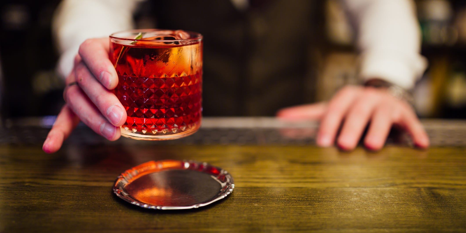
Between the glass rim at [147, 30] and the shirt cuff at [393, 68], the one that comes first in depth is the glass rim.
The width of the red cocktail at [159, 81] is 9.2 cm.
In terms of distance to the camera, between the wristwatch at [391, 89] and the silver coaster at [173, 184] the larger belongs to the wristwatch.
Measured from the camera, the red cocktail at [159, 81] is 39.6 cm away.
